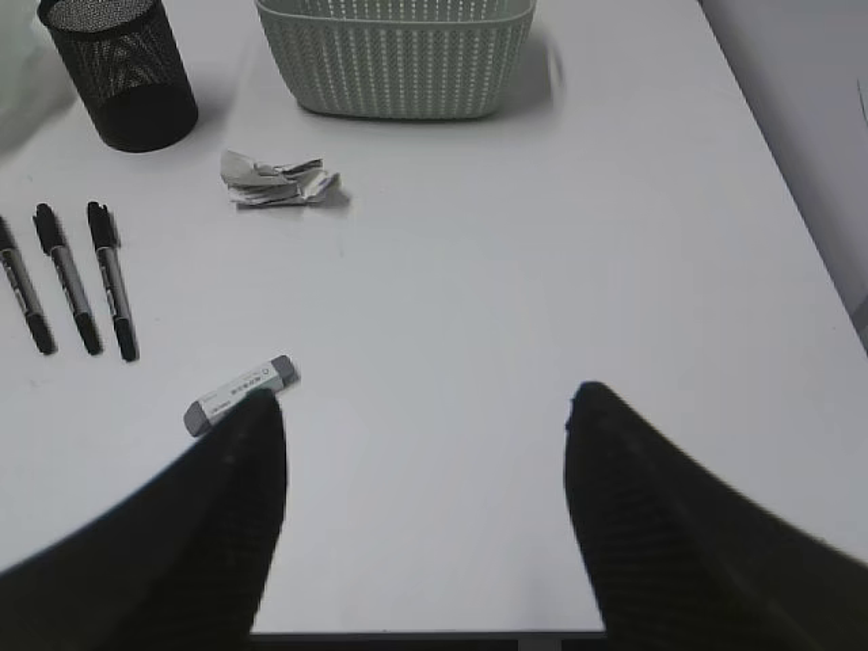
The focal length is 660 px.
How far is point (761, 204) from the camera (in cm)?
46.6
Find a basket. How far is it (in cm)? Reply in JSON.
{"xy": [396, 56], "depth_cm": 46.7}
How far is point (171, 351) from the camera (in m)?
0.393
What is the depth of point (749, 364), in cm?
38.9
